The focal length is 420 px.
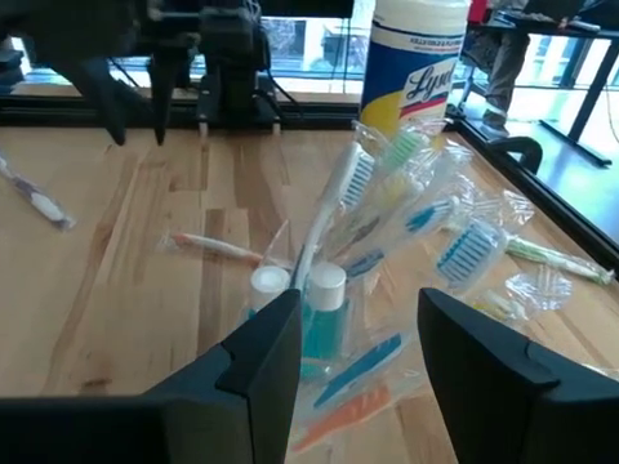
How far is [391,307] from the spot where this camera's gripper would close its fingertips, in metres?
0.265

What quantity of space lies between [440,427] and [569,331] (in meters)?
0.163

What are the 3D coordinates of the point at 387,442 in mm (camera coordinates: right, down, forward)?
(50, 135, 265)

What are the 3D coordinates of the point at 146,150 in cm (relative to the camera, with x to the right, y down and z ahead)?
(-21.8, -11.0, 56.7)

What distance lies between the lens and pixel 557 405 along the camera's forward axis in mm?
52

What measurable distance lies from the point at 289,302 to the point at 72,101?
0.678m

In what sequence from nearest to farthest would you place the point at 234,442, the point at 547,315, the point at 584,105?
the point at 234,442 < the point at 547,315 < the point at 584,105

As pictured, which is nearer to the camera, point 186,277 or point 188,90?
point 186,277

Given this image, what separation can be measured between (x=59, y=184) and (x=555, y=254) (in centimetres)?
54.7

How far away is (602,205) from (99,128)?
2550mm

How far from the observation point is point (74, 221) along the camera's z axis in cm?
42.8

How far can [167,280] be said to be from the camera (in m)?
0.371

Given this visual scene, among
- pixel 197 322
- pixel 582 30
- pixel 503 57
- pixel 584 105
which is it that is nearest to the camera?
pixel 197 322

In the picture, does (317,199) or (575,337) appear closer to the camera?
(575,337)

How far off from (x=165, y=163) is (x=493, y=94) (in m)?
2.740

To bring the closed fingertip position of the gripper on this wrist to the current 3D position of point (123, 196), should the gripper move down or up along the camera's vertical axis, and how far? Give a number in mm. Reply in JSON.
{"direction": "up", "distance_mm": 58}

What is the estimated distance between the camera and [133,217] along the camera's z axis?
444 mm

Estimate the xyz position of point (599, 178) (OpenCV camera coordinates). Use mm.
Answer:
(1825, -337, 2543)

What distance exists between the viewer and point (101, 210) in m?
0.448

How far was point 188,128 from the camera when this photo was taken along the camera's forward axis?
2.071ft

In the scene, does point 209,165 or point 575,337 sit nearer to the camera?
point 575,337

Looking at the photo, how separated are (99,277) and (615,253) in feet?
1.652

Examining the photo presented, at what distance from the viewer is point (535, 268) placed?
419 millimetres

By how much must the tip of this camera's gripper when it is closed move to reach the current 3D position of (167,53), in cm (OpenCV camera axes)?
(-11.5, -14.3, 18.7)

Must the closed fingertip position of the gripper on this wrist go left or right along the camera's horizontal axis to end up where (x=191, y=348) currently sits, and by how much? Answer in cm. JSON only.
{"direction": "left", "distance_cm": 10.3}

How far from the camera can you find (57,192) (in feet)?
1.536

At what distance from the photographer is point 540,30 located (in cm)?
215.1
